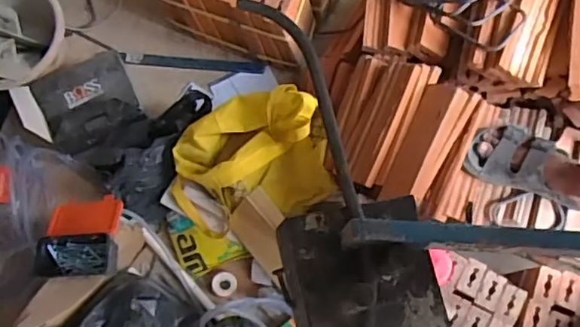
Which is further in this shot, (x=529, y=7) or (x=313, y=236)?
(x=529, y=7)

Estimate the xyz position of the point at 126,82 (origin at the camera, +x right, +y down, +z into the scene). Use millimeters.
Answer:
(-365, -180, 1312)

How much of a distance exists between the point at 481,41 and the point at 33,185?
98.1 centimetres

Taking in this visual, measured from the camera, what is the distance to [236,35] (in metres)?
1.31

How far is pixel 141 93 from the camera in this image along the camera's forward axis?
1.43 metres

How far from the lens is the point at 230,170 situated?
1.18 meters

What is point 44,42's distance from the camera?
1358 millimetres

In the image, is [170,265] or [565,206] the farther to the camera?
[170,265]

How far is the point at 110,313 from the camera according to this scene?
1100 millimetres

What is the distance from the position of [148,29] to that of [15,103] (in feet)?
1.14

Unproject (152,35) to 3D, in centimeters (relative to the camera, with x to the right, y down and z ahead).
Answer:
(-32.8, -30.6, 140.6)

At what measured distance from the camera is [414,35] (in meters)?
1.14

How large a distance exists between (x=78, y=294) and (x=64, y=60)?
552mm

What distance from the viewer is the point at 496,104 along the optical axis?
1197 mm

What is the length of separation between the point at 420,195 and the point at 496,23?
33.2 centimetres

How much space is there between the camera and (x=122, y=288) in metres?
1.11

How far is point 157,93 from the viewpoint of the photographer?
4.667 ft

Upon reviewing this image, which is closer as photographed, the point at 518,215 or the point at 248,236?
the point at 518,215

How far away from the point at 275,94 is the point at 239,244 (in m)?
0.34

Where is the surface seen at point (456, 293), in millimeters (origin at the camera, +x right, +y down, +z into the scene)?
(293, 229, 1039)

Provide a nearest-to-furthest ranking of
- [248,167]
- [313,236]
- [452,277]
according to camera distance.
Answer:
[313,236]
[452,277]
[248,167]

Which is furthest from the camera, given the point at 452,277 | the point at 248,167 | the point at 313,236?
the point at 248,167

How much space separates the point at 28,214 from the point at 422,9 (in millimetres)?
908
